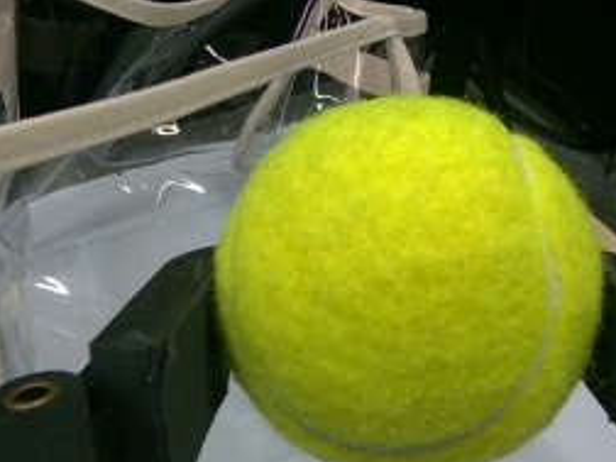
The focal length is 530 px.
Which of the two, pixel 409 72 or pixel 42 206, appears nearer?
pixel 409 72

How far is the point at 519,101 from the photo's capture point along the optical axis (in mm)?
1522

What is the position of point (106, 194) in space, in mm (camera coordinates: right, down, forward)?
(-149, -27, 412)

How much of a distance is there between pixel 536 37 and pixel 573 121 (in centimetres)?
28.1

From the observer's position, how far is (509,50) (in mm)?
1424

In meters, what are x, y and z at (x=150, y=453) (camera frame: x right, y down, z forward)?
(-0.019, 0.027, 0.065)

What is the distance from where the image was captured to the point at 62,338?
33.3 cm

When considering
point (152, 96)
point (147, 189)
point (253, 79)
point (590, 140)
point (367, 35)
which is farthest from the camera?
point (590, 140)

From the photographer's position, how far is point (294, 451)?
286mm

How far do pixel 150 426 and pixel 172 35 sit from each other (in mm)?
267

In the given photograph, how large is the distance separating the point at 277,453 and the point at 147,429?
24.0cm

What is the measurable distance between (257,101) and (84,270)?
0.544ft

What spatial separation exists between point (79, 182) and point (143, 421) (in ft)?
1.251

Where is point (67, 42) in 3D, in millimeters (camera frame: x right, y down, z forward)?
(-122, -96, 287)

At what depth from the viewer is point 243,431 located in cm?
29.3

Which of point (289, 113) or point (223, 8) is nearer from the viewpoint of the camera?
point (223, 8)

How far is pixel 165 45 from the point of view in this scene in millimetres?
296

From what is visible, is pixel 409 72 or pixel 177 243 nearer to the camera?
pixel 409 72

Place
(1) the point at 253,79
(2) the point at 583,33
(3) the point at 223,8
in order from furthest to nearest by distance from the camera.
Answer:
(2) the point at 583,33 → (3) the point at 223,8 → (1) the point at 253,79

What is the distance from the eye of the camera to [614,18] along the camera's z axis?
1265 millimetres

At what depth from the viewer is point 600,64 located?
53.43 inches

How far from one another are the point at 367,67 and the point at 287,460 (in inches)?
10.21

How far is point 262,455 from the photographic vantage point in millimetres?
284
